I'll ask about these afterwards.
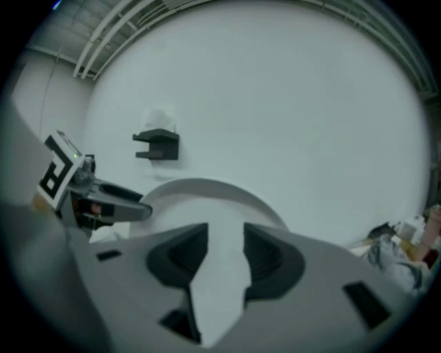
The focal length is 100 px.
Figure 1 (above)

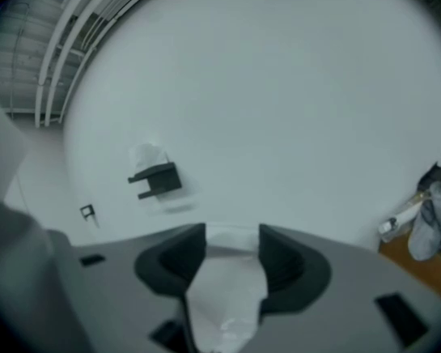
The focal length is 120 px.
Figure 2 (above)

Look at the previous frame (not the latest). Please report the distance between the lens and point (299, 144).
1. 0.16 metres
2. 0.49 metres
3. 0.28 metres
3. 0.28 metres
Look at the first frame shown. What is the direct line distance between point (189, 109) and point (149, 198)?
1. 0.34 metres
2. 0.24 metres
1. 0.34 metres
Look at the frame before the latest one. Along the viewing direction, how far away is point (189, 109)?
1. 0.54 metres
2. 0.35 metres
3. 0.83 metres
2. 0.35 metres
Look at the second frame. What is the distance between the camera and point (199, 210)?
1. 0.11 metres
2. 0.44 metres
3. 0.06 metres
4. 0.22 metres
2. 0.44 metres
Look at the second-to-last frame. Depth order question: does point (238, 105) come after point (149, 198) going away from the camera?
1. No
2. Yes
2. Yes
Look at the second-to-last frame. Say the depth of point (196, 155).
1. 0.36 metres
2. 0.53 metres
1. 0.36 metres
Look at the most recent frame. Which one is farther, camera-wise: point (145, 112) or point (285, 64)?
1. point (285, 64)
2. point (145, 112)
2. point (145, 112)
